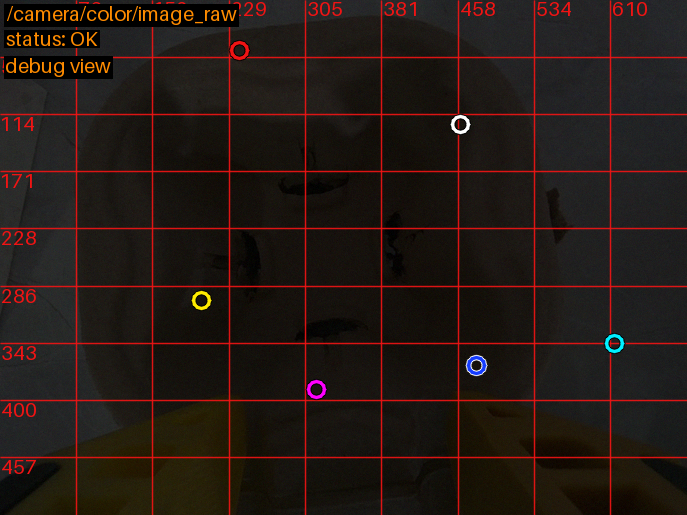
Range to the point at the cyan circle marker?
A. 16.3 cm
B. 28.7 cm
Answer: A.
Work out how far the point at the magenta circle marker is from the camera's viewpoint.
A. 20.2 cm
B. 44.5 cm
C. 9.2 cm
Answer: C.
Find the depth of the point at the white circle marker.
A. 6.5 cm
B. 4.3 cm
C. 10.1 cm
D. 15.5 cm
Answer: C.
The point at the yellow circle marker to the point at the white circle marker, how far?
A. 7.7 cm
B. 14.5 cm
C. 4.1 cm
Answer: A.
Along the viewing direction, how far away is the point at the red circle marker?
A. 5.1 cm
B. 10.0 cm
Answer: B.
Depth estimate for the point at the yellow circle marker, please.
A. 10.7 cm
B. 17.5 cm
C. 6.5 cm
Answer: A.
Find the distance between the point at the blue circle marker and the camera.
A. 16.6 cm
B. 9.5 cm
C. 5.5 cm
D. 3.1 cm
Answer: B.
